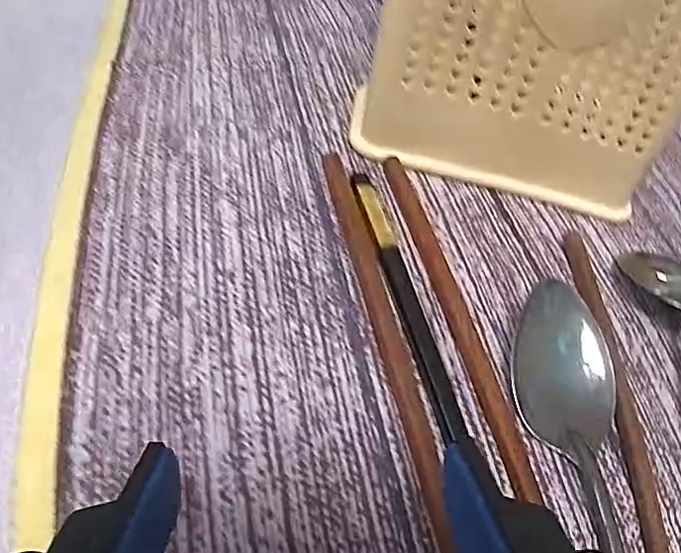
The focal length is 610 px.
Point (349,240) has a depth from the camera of 20.7 cm.
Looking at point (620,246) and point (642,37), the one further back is point (620,246).
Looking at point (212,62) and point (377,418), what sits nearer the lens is point (377,418).
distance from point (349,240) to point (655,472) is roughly 12.8 cm
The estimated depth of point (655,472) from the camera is 16.7 cm.
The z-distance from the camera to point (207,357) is 16.8 cm.
